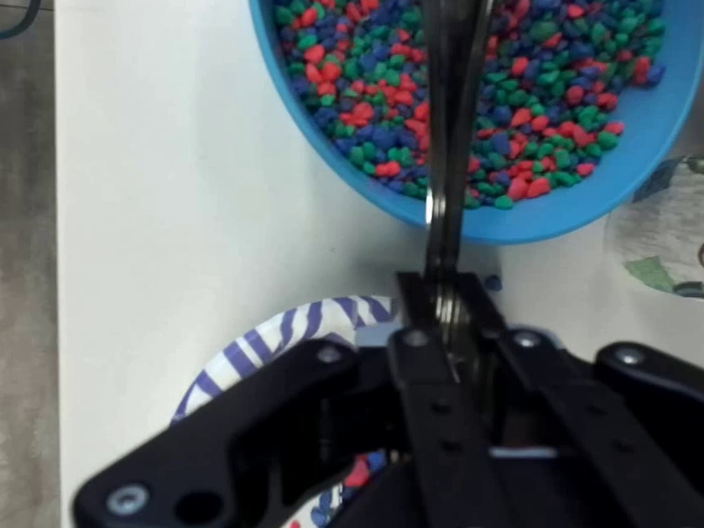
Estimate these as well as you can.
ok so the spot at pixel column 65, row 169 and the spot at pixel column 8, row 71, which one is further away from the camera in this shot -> spot at pixel column 8, row 71
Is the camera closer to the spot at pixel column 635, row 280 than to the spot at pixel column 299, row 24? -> No.
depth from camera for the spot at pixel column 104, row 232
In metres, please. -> 0.231
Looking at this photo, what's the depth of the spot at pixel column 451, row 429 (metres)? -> 0.094
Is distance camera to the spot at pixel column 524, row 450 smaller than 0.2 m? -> Yes.
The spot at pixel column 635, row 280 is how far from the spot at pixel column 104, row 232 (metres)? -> 0.249
